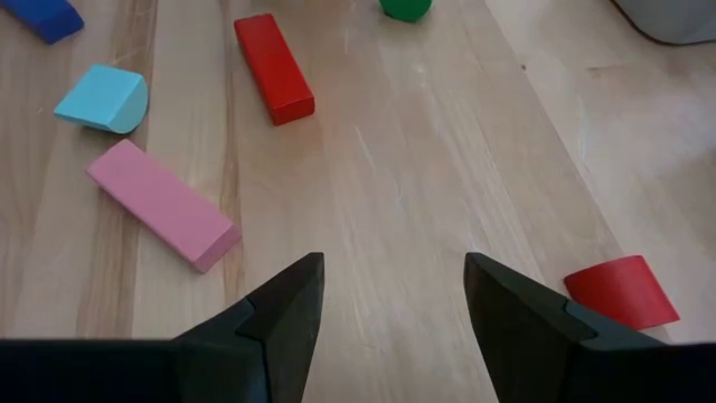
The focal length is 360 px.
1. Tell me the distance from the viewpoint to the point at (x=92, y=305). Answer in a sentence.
The distance from the camera to the point at (x=92, y=305) comes out to 6.0 inches.
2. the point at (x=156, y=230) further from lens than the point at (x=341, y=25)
no
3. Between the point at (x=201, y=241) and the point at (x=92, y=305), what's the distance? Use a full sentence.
The Euclidean distance from the point at (x=201, y=241) to the point at (x=92, y=305) measures 2.1 inches.
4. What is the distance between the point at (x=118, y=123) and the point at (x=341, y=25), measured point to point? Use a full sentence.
Measured point to point, the point at (x=118, y=123) and the point at (x=341, y=25) are 6.0 inches apart.
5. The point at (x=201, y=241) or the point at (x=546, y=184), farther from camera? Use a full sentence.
Seen from the camera, of the point at (x=201, y=241) and the point at (x=546, y=184) the further one is the point at (x=546, y=184).
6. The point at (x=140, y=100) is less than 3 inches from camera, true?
no
